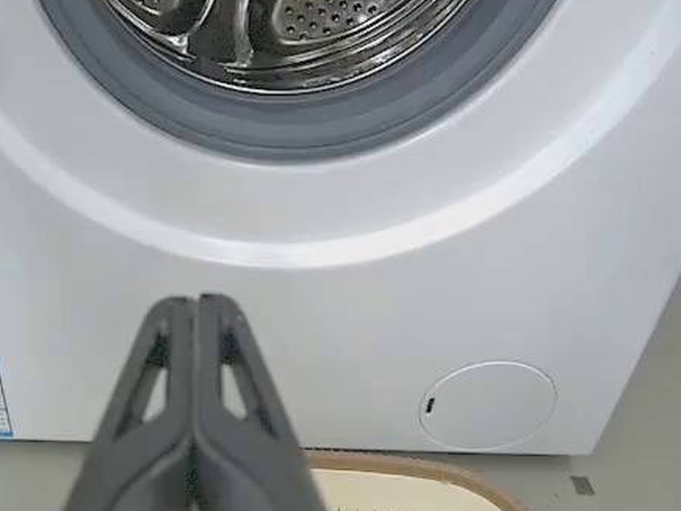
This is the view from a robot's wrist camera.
[request] Where along the depth axis is the spot at pixel column 271, row 119, counting from the camera? Answer in inches.
[reply] 20.8 in.
[request] How far away does the spot at pixel column 281, row 250 sit from the point where this was shot? Answer in inches.
[reply] 22.2 in.
[request] How far off is the spot at pixel column 648, row 80 from whoever took this picture? Answer in inches.
[reply] 20.0 in.
